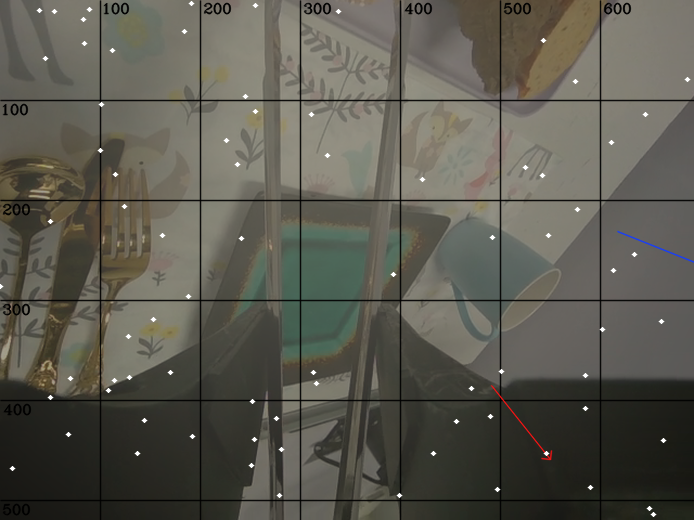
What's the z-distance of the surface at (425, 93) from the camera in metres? about 0.306 metres
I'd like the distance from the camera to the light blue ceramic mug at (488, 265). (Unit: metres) about 0.420 metres
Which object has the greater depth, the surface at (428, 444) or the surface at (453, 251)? the surface at (453, 251)
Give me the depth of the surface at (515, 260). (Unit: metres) about 0.407 metres
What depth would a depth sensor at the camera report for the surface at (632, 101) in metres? about 0.494 metres
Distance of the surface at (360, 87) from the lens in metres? about 0.273 metres
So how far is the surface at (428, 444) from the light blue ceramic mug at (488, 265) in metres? about 0.379 metres
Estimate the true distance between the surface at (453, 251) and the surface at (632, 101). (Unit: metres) about 0.288 metres
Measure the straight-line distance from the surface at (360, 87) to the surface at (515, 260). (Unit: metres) about 0.233 metres
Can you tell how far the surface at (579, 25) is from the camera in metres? about 0.288 metres
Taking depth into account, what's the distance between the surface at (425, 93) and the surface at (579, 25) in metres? about 0.111 metres
